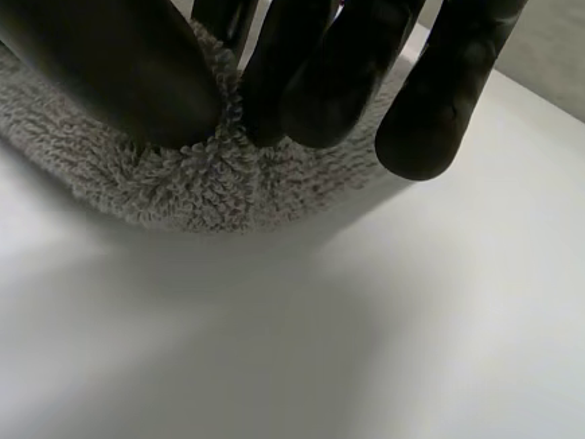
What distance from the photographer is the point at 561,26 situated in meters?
0.576

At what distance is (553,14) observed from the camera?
57.8 centimetres

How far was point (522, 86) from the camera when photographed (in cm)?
60.3

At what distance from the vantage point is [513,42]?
608 millimetres

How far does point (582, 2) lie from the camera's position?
0.559 meters
